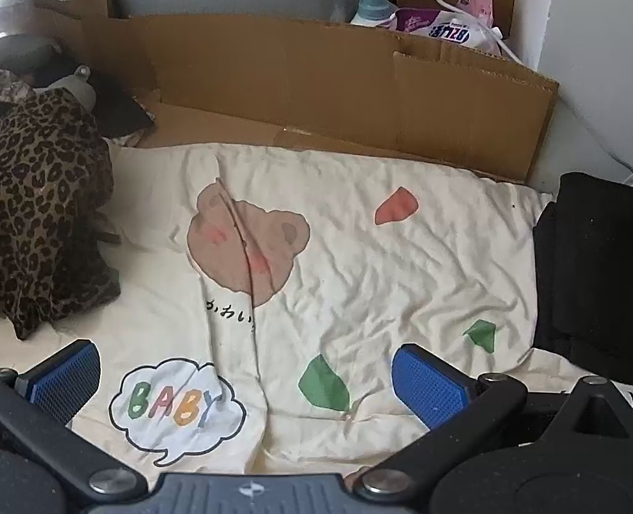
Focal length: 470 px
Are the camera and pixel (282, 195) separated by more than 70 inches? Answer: no
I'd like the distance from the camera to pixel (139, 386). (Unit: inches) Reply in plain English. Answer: From where the picture was taken, pixel (139, 386) is about 22.0 inches away.
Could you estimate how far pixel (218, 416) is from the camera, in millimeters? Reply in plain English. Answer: From where the picture was taken, pixel (218, 416) is about 530 millimeters away.
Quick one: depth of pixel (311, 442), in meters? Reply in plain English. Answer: Pixel (311, 442) is at a depth of 0.513 meters.
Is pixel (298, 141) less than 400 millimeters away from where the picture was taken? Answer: no
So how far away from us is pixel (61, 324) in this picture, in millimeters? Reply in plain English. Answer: The distance from the camera to pixel (61, 324) is 605 millimeters.
